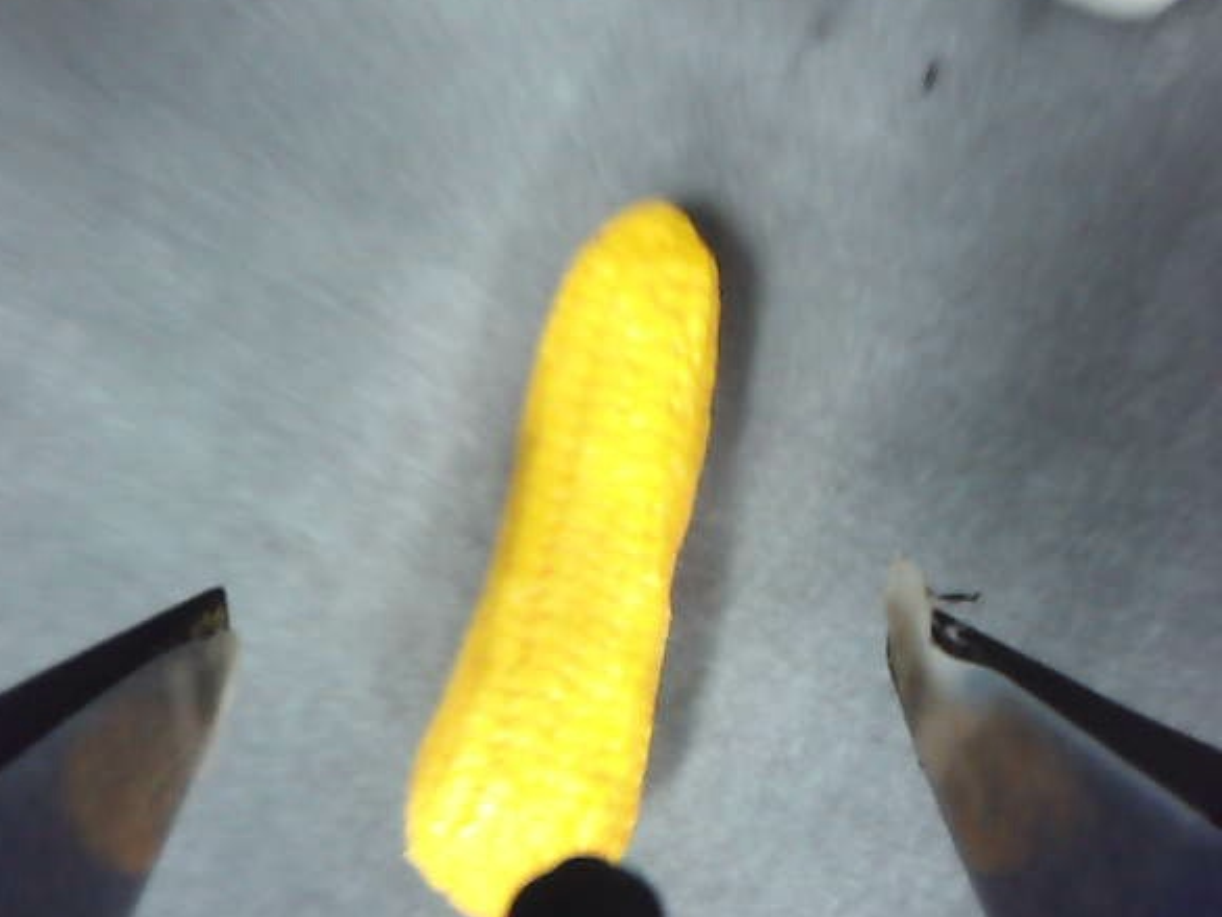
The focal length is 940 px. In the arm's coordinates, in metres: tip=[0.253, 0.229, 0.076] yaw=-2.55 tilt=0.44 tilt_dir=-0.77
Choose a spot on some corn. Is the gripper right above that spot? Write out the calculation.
Corn: pixel (585, 542)
Where the gripper would land: (584, 593)
Gap right in the image ≈ 0.000 m
Gap up in the image ≈ 0.009 m
Image right, in the arm's axes = (cos(yaw), sin(yaw)) = (cos(-2.55), sin(-2.55)) = (-0.830, -0.558)
Image up, in the arm's axes = (-sin(yaw), cos(yaw)) = (0.558, -0.830)
Move = gap right × image right + gap up × image up = 0.000 × (-0.830, -0.558) + 0.009 × (0.558, -0.830) = (0.005, -0.007) m
Target = tip + move = (0.253, 0.229) + (0.005, -0.007) = (0.258, 0.222) m
Distance to move = √(0.005² + (-0.007)²) = 0.009 m
Lined up (within 0.02 m)? 0.009 < 0.02, so yes
